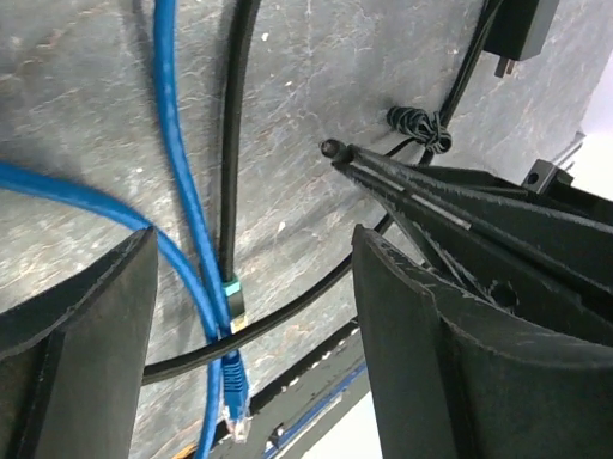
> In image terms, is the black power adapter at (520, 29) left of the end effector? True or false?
False.
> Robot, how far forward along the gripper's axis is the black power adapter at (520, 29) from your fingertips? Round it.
Approximately 17 cm.
